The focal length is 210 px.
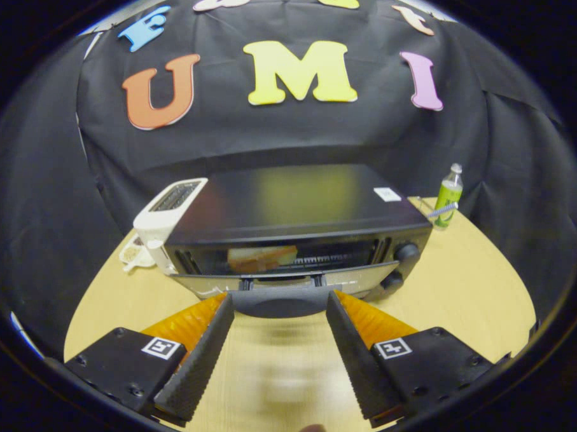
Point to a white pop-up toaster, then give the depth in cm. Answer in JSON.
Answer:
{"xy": [168, 207], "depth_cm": 32.5}

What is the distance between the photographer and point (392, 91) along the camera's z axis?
1.753ft

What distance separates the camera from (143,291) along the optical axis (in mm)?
304

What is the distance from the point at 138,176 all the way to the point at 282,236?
74.3cm

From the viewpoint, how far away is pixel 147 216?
0.29m

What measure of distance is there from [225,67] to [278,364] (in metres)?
0.87

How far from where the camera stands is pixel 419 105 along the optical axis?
0.56 meters

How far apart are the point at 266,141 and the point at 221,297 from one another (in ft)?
1.97

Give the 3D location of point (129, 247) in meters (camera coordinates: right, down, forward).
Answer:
(-0.415, 0.095, 0.410)

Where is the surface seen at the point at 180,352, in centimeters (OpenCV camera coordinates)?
(-4.7, 6.9, 6.0)

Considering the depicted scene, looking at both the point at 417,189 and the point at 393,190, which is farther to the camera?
the point at 417,189

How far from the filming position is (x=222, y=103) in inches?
21.58

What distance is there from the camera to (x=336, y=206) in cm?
25.0

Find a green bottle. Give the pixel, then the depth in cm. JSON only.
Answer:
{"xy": [448, 194], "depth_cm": 40.0}

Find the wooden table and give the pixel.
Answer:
(474, 289)

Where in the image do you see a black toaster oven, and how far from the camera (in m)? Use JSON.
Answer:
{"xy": [296, 204], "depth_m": 0.259}

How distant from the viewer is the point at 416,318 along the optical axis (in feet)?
0.80

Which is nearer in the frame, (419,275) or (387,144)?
(419,275)

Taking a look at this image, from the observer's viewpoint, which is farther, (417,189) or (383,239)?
(417,189)

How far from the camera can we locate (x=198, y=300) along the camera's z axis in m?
0.31

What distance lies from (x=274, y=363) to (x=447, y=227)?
1.830 feet
